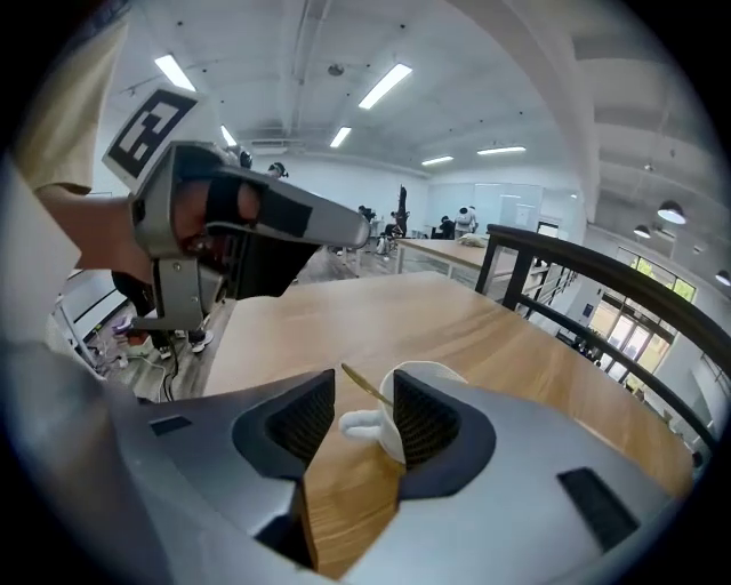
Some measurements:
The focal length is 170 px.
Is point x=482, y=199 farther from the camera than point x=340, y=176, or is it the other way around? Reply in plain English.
Point x=340, y=176 is more distant.
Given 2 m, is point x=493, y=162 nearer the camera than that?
No.
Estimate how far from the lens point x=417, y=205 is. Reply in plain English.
The camera is 5.71 m from point x=417, y=205.
